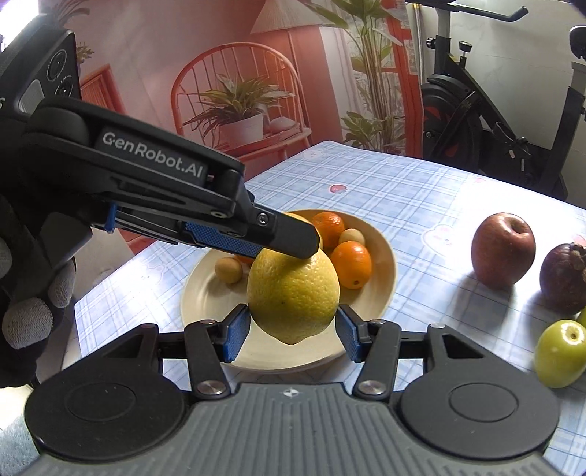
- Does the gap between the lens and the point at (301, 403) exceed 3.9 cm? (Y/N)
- Y
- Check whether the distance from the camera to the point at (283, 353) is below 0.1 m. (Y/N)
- N
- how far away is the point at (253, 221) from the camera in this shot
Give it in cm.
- 12.0 cm
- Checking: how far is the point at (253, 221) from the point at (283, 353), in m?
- 0.124 m
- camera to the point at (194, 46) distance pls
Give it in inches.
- 24.2 in
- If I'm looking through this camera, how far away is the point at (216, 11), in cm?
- 57.1 cm
